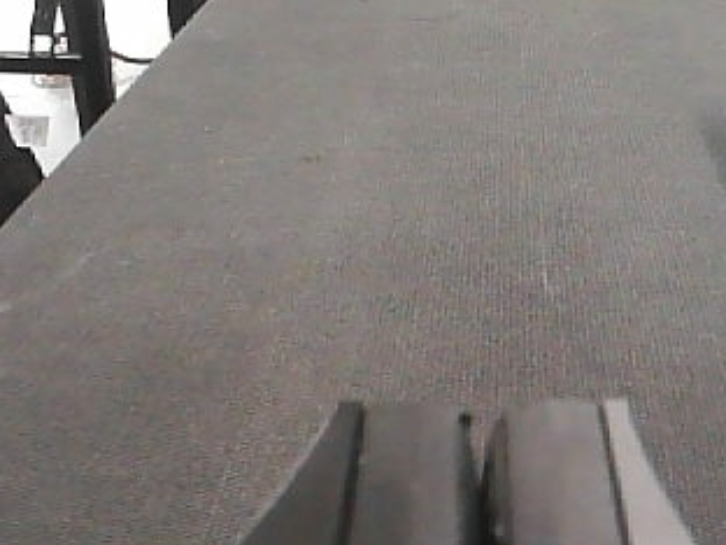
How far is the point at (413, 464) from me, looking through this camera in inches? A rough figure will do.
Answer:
4 in
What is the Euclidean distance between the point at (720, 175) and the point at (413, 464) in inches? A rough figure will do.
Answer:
18 in
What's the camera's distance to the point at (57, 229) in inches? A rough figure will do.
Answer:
20 in
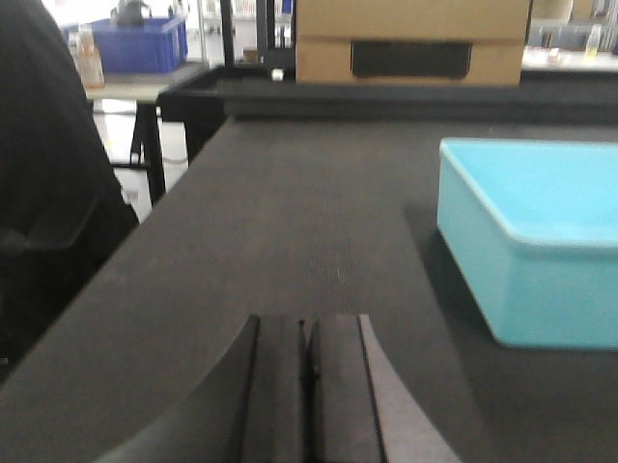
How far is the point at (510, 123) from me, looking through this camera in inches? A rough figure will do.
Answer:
39 in
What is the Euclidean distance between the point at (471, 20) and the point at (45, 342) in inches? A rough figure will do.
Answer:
37 in
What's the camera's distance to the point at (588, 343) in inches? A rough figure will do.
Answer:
14 in
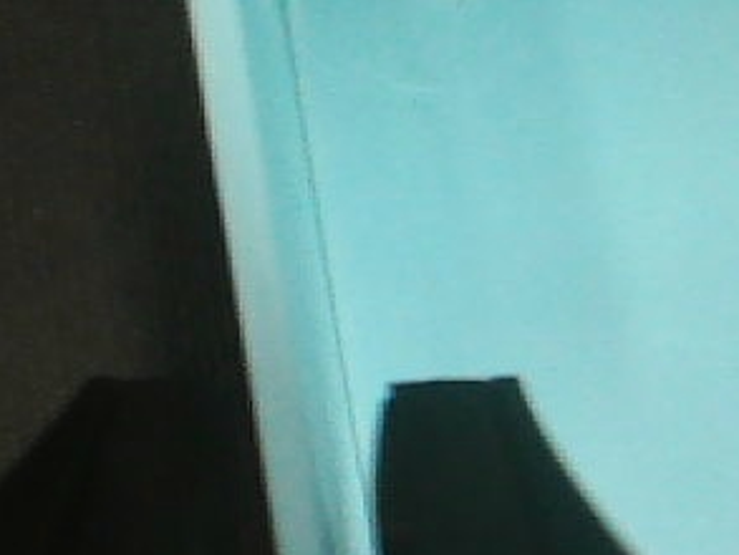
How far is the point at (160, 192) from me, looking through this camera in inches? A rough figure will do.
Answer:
9 in
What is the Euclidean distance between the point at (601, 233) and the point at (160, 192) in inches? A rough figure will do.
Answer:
3 in
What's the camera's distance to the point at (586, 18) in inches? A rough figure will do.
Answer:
8 in
